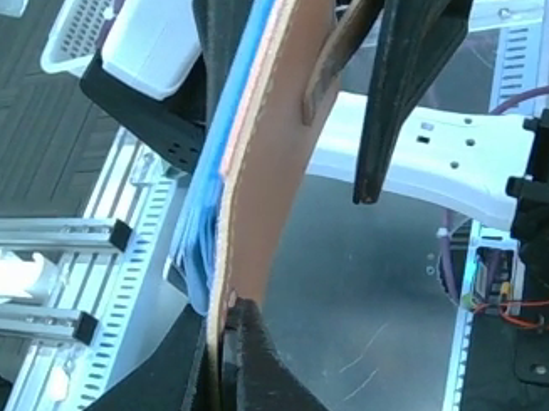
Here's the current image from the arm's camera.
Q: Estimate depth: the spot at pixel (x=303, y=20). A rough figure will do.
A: The camera is 5 inches from the spot at pixel (x=303, y=20).
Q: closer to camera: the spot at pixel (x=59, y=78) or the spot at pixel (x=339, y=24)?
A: The spot at pixel (x=339, y=24) is the nearer one.
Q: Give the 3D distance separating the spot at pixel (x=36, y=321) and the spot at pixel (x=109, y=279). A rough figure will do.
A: Around 4 inches.
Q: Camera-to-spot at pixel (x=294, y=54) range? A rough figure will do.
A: 5 inches from the camera.
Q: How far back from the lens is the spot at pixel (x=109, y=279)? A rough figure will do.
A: I'd estimate 31 inches.
